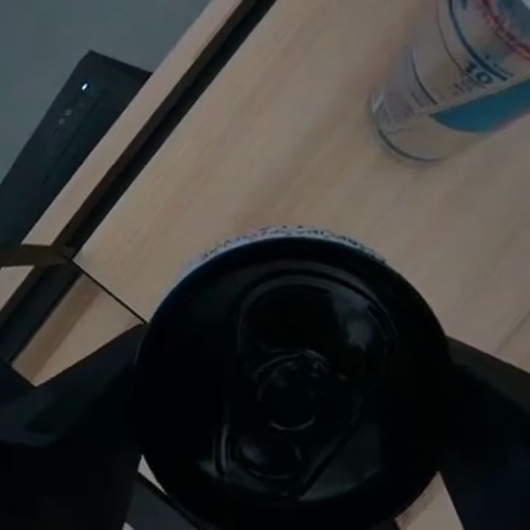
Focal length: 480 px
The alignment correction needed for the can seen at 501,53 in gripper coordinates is 5 cm right and 7 cm up.
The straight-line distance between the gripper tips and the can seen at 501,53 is 9 cm.
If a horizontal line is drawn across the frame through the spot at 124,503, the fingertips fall above it.
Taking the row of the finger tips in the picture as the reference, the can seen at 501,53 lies above it.
